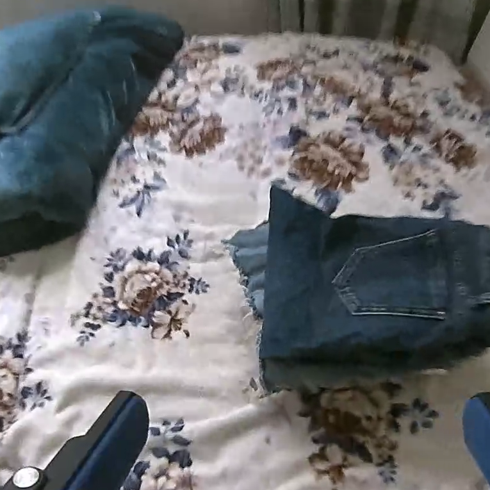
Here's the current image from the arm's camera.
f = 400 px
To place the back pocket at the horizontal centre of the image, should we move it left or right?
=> Left
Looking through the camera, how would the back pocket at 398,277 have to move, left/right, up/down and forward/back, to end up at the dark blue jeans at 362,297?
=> Left: 40 millimeters, then down: 23 millimeters, then back: 2 millimeters
